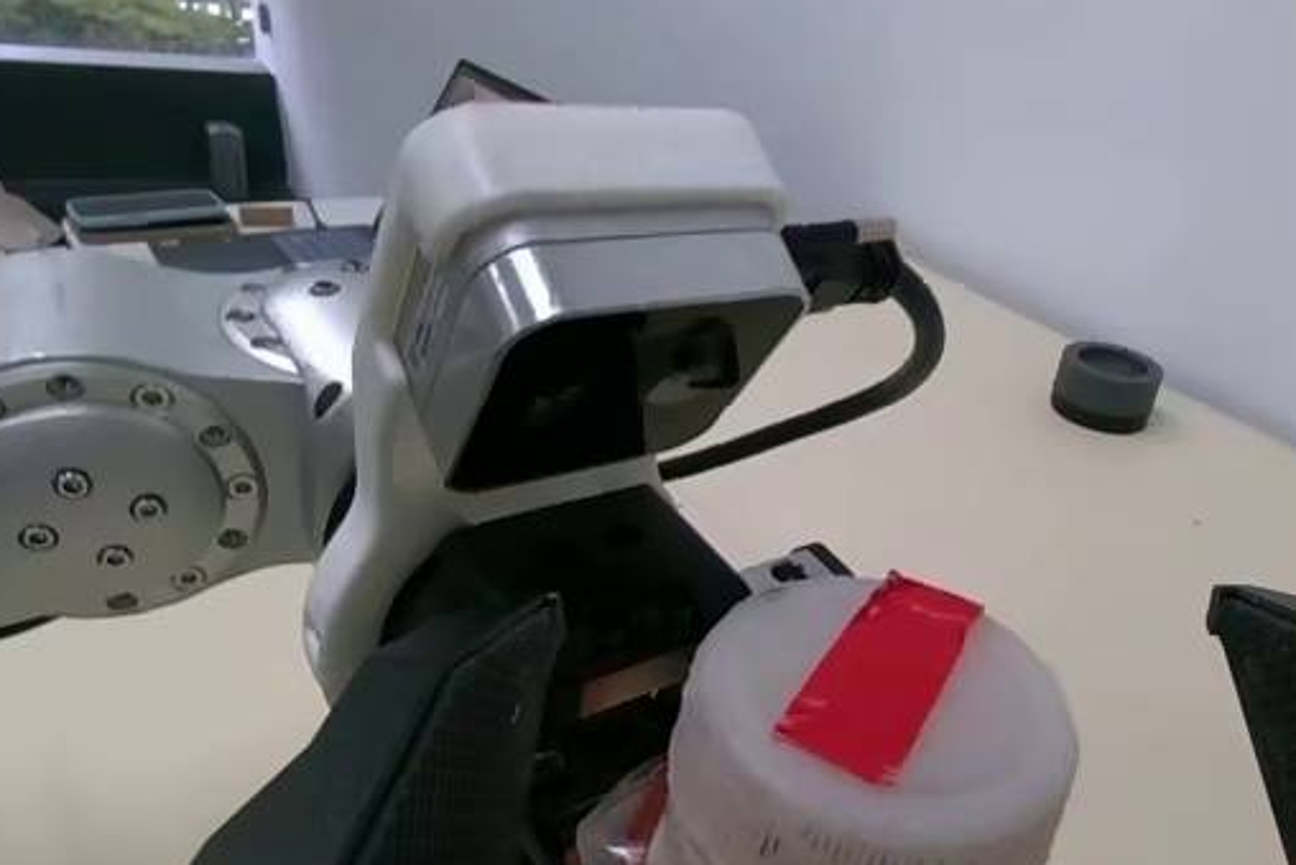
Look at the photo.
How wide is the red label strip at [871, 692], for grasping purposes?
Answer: It's about 0.011 m across.
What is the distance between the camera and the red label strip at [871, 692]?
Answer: 0.095 m or so.
